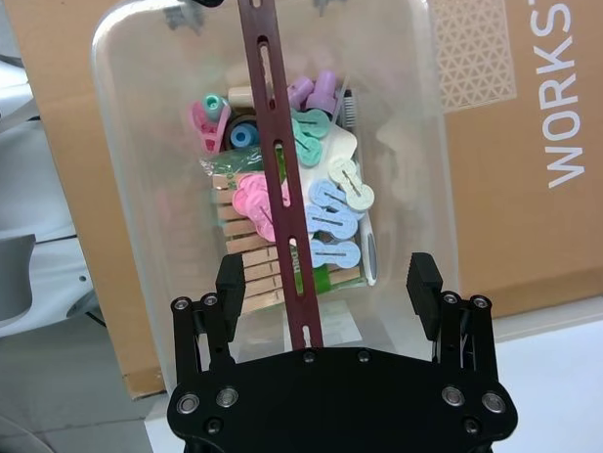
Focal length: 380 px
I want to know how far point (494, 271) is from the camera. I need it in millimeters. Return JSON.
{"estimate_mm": 405}
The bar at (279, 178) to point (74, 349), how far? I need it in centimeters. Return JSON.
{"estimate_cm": 96}
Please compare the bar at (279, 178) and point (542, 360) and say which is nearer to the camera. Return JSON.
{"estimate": "bar at (279, 178)"}
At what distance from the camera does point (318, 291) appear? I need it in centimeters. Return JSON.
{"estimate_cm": 37}
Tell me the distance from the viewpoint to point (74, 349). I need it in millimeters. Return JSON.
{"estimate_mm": 922}
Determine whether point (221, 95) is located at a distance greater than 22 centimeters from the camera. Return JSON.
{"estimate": true}
